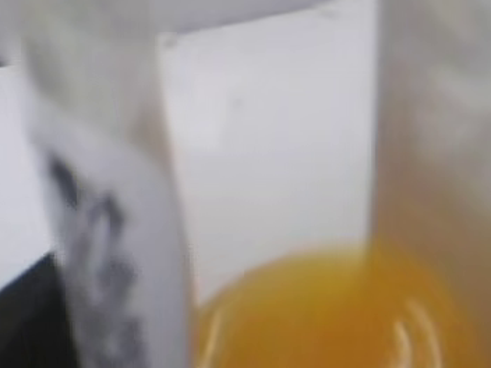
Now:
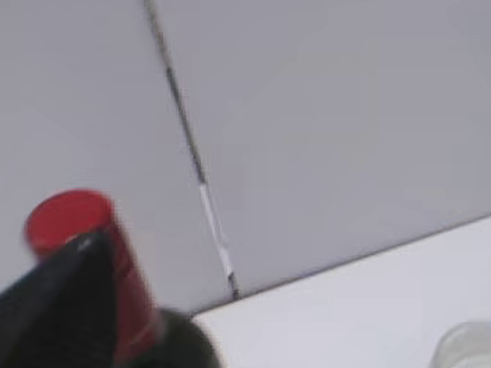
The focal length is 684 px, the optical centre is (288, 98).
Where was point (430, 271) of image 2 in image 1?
[259, 46]
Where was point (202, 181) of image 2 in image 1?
out of view
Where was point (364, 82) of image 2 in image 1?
out of view
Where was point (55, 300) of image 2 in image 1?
on the gripper
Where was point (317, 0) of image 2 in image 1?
out of view
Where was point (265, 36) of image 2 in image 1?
out of view
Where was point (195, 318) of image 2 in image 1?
out of view
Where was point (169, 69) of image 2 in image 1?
out of view
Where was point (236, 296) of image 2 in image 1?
out of view
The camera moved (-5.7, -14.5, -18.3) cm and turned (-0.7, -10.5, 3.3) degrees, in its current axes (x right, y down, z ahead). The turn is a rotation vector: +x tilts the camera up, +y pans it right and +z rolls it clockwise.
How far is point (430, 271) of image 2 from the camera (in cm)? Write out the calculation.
In image 1: (259, 46)
Lens distortion: small
With the camera's turn undone = (259, 46) rotated by (0.7, 10.5, -3.3) degrees = (382, 35)
Parallax in y = 35 − 271 = -236 px
Pixels from centre = 35 − 98 = -63 px
Depth = (focal length × move down − pixels from centre × move ahead) ÷ parallax = (684 × (-14.5) − (-63) × (-18.3)) ÷ (-236) = (-9918 − 1152.9) ÷ (-236) = -11070.9 ÷ (-236) = 46.9 cm
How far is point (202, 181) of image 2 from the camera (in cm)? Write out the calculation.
In image 1: out of view, so can't triangulate
Depth by eye ≈ 42.2 cm
